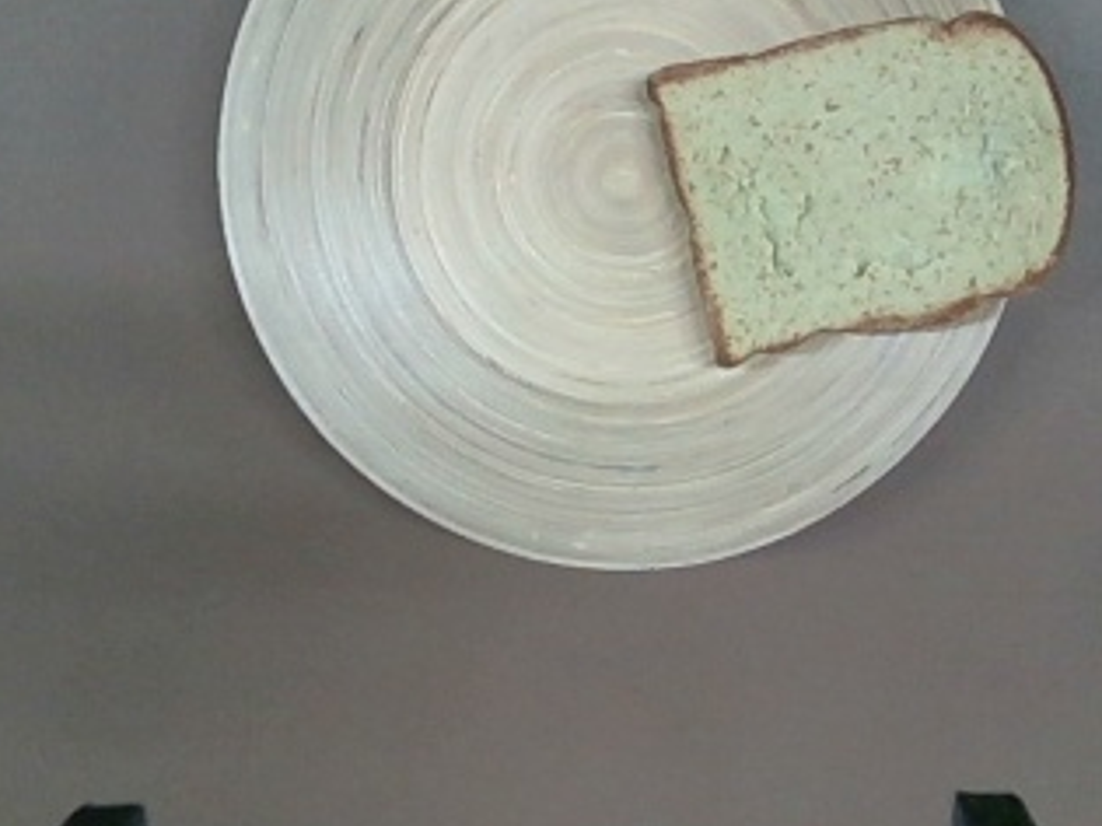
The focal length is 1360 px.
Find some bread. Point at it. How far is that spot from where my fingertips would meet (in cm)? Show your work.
Where the fingertips would meet: at (559, 825), depth ≈ 16.4 cm
Bread: at (869, 176), depth ≈ 49.1 cm
Ahead = object depth - fingertip depth = 49.1 - 16.4 = 32.7 cm
Right of the fingertips ≈ 9.2 cm
Down from the fingertips ≈ -11.1 cm
Straight-line distance = sqrt(ahead^2 + right^2 + down^2) = sqrt(32.7^2 + 9.2^2 + (-11.1)^2) = 35.7 cm
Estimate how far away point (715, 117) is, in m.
0.503
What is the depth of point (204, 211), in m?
0.545
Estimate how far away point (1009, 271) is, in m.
0.484
